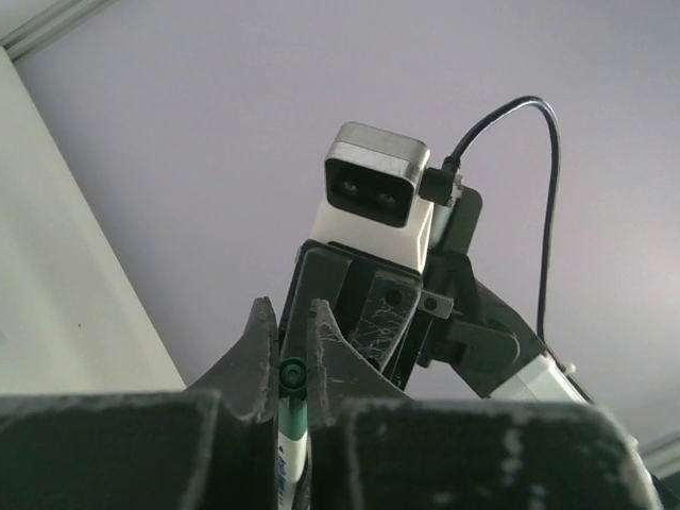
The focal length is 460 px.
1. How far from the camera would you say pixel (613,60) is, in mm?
Pixel (613,60) lies at roughly 712 mm from the camera.
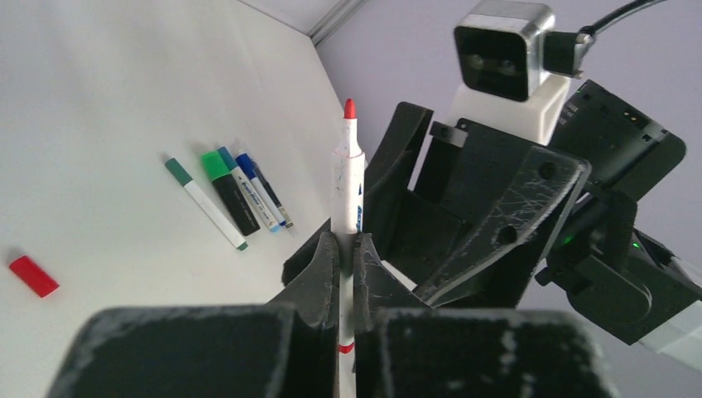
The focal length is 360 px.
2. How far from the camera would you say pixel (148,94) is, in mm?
Pixel (148,94) lies at roughly 396 mm from the camera.
